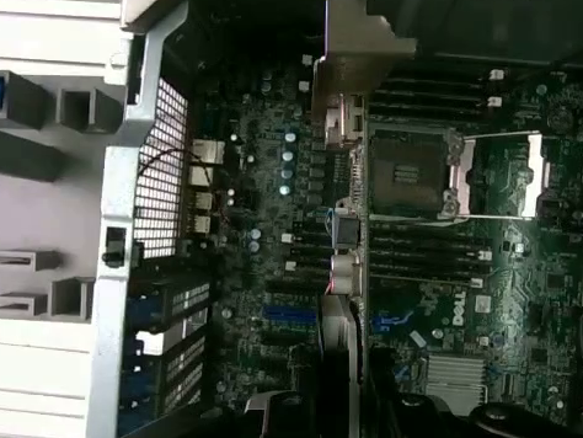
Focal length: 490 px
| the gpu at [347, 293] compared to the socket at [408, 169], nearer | gpu |
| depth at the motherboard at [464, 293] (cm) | 36.5 |
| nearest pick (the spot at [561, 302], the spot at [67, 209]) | spot at [561, 302] |
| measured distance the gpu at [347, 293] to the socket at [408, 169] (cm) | 23.8 |
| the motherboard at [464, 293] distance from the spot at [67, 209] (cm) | 33.0 |
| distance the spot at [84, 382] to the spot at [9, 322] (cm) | 8.3 |
